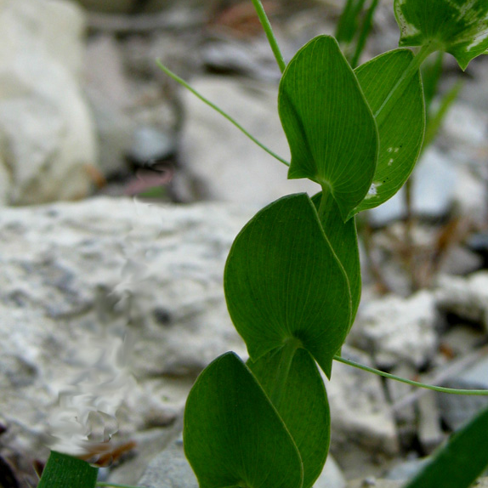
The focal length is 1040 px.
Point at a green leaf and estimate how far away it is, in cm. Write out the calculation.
Location: (328, 122)
Edges: (308, 42), (347, 218)
Apparent span = √((347 - 308)² + (218 - 42)²) = 180 px
Actual span ≈ 1.9 cm
Depth = focal length · actual span / apparent span = 1040 · 1.9 / 180 = 11.0 cm
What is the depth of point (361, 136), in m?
0.11
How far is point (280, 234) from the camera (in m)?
0.11
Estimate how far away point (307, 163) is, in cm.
11.3
